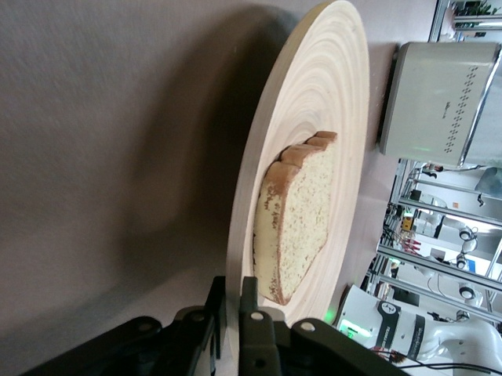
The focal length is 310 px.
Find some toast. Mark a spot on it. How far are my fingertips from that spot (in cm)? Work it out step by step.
Where the fingertips would meet: at (234, 306), depth: about 16.4 cm
Toast: at (302, 211), depth: about 21.7 cm
Ahead = object depth - fingertip depth = 21.7 - 16.4 = 5.3 cm
Right of the fingertips: about 4.5 cm
Down from the fingertips: about -4.8 cm
Straight-line distance = sqrt(ahead^2 + right^2 + down^2) = sqrt(5.3^2 + 4.5^2 + (-4.8)^2) = 8.4 cm
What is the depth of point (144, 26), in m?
0.126
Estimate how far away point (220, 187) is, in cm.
20.1
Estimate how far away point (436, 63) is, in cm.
59.0
